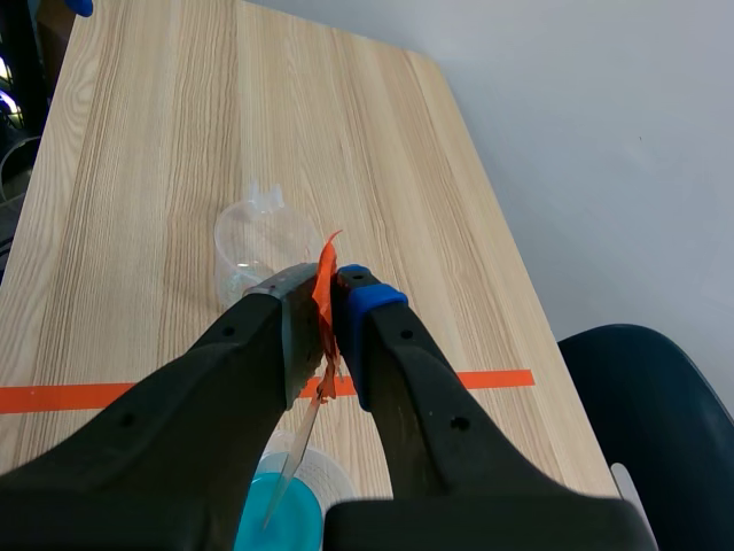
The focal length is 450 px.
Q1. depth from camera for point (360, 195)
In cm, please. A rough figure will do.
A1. around 60 centimetres

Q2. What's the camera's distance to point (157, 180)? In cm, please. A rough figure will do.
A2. around 49 centimetres

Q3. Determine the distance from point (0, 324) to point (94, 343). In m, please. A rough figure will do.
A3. around 0.07 metres

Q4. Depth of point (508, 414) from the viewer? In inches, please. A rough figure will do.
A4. around 20 inches

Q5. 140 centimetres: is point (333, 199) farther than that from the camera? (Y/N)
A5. N

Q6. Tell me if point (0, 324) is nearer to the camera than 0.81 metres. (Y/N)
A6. Y

